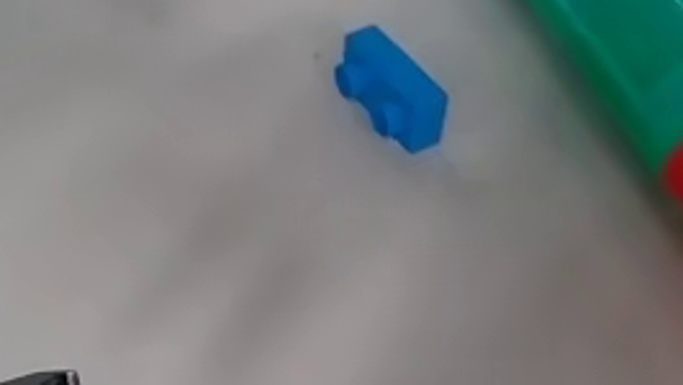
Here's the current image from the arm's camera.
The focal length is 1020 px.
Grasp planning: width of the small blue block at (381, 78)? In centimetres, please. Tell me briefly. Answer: The breadth of the small blue block at (381, 78) is about 1.6 cm.
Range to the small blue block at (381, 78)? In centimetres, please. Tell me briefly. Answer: The camera is separated from the small blue block at (381, 78) by 24.1 cm.
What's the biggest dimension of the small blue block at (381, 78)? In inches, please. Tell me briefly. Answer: The overall length of the small blue block at (381, 78) works out to 1.3 in.
